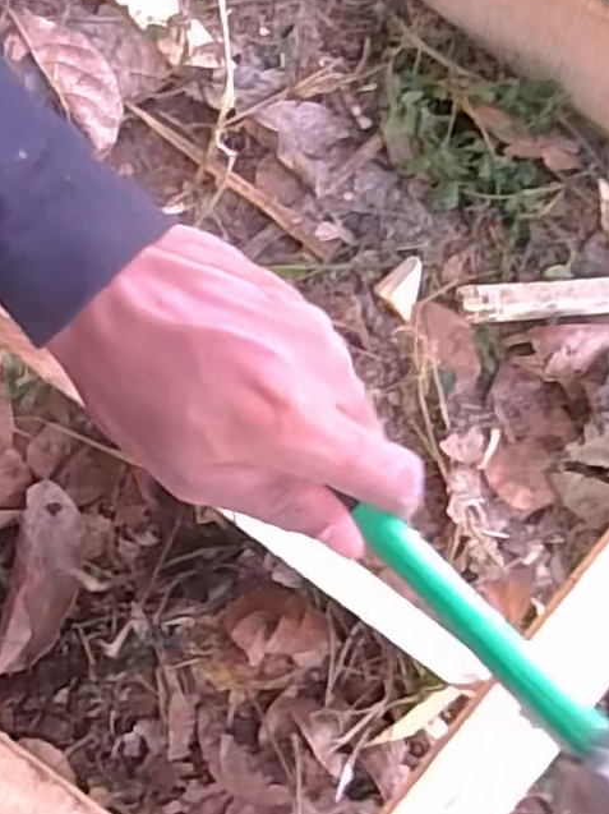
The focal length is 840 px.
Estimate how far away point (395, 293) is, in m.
0.496
